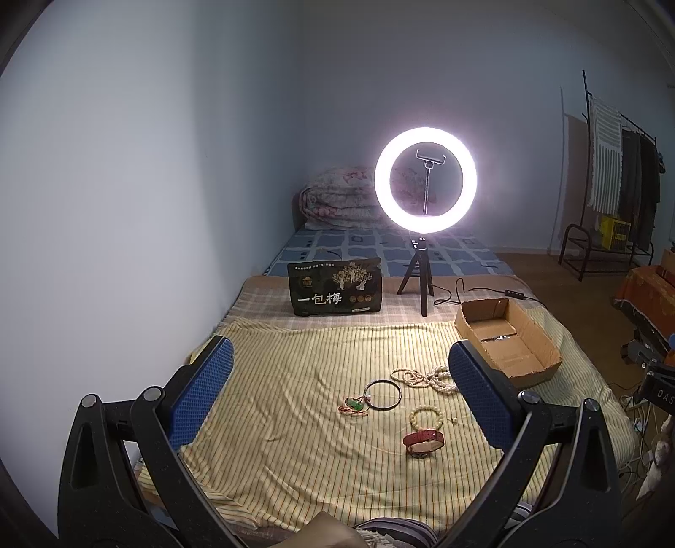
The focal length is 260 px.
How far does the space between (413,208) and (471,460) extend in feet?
1.833

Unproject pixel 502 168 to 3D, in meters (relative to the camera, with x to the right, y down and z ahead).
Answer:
(1.285, -0.762, 1.637)

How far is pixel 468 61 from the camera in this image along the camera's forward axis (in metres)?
1.300

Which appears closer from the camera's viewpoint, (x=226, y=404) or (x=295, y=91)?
(x=226, y=404)

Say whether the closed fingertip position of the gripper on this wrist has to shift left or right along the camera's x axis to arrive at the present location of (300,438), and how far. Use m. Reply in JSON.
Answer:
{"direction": "left", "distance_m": 0.060}

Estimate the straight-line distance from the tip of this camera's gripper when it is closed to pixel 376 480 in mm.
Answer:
319

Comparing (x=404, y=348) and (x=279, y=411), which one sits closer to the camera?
(x=279, y=411)

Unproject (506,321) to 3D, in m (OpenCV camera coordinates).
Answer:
(0.451, 0.146, 0.578)

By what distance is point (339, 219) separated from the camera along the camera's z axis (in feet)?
4.594

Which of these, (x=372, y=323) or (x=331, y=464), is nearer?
(x=331, y=464)

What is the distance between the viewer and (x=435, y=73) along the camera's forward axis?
1391 mm

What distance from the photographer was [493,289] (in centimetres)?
75.7

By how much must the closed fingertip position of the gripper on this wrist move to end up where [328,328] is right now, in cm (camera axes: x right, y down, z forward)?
(-2.3, 11.6, 49.4)

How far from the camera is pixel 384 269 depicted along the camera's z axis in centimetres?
96.7

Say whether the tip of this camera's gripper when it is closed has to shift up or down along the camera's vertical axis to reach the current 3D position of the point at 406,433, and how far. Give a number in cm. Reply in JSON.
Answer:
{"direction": "down", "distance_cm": 24.0}

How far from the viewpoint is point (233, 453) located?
1.025 feet

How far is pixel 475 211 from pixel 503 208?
265mm

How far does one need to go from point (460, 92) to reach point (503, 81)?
0.438 meters

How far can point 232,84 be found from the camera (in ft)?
2.008

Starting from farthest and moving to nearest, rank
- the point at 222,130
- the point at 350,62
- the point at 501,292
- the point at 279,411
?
the point at 350,62 > the point at 501,292 > the point at 222,130 > the point at 279,411

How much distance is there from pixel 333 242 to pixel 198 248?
29.87 inches

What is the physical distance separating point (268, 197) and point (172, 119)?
2.015 feet

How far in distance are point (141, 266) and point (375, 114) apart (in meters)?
1.708

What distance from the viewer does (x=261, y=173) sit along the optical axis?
91.9 cm

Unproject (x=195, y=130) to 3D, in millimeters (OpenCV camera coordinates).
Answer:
(-340, -324, 490)

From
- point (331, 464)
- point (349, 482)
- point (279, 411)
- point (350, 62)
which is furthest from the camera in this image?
point (350, 62)

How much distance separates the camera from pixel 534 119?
139.7cm
